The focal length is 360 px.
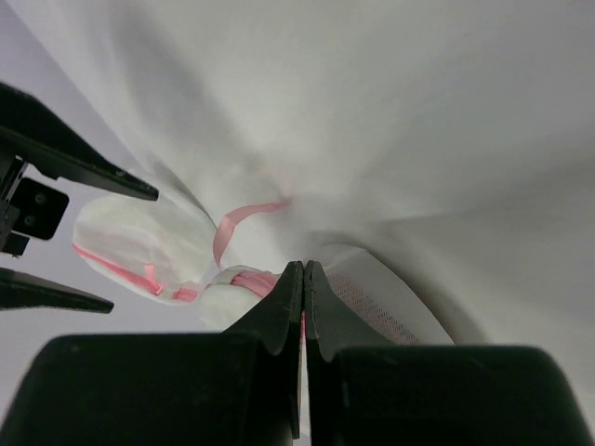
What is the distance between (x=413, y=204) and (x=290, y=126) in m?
0.07

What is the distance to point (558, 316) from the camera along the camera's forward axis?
0.406 ft

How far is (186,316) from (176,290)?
206mm

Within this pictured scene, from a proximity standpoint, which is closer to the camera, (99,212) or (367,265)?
(367,265)

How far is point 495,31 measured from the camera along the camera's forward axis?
3.18 inches

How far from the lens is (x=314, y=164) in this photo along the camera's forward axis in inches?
7.00

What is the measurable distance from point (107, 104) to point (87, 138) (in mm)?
161

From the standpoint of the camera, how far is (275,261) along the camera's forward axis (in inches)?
13.76

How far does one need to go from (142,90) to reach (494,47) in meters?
0.30

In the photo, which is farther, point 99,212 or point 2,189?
point 99,212

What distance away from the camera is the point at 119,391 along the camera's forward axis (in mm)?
31

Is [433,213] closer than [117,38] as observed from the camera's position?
Yes

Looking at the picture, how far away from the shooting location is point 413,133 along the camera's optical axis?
11.8 centimetres

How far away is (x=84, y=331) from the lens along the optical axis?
1.865 ft

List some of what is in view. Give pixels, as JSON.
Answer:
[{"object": "mesh", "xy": [395, 302]}]

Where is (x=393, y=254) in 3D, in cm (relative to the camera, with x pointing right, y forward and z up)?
(4.5, 17.8, -1.5)

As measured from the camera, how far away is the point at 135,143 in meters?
0.50

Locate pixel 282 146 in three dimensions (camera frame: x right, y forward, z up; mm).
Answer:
(-10, 190, 40)
